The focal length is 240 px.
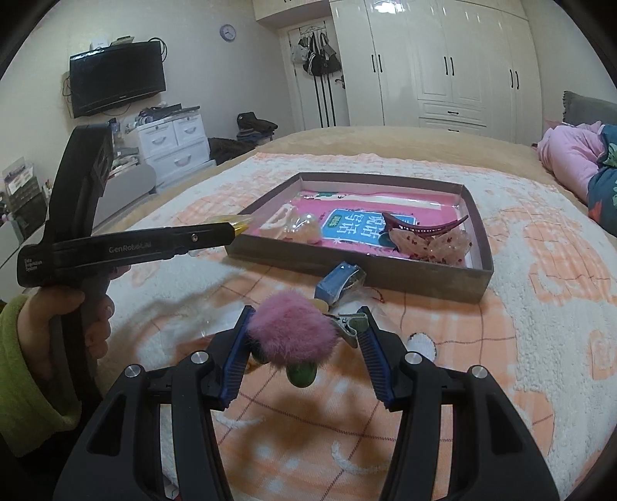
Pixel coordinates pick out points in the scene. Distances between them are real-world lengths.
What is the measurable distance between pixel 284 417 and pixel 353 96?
9.342 feet

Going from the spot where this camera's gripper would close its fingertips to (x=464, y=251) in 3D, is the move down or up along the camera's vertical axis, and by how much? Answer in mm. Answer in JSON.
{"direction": "up", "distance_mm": 39}

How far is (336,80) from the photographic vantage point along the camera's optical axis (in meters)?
2.524

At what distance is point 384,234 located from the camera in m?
0.283

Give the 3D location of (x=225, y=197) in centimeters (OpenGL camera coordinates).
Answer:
(-17.5, 12.2, -48.3)

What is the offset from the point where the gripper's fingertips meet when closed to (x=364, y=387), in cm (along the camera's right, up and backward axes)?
(3.7, -5.1, -0.5)

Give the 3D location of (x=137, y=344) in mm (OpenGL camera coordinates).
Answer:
(-171, -92, -181)

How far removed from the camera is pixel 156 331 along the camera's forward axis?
0.633 feet

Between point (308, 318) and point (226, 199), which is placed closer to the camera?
point (308, 318)

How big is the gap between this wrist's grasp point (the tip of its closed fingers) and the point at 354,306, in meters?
0.065

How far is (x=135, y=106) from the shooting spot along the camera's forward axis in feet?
3.728

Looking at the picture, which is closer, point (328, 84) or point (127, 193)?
point (127, 193)

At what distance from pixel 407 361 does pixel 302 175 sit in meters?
0.412

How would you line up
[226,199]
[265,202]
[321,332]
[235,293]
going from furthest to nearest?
[226,199], [265,202], [235,293], [321,332]

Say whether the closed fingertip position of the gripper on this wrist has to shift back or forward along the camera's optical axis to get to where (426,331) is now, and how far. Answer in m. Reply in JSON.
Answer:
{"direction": "forward", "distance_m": 0.035}

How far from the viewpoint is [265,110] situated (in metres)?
2.559

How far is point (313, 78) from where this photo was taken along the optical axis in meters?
2.648

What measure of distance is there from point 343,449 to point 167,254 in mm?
154

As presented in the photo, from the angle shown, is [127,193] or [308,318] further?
[127,193]

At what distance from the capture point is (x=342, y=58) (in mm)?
1947

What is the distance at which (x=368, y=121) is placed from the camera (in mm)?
2312

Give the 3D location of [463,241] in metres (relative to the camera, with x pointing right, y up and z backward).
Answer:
(0.142, 0.011, -0.180)

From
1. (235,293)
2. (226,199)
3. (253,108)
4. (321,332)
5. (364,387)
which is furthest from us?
(253,108)

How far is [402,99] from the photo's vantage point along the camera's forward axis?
1996 mm

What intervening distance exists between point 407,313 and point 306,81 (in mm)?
3553

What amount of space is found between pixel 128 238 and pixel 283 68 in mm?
3692

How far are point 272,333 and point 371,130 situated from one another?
1414 mm
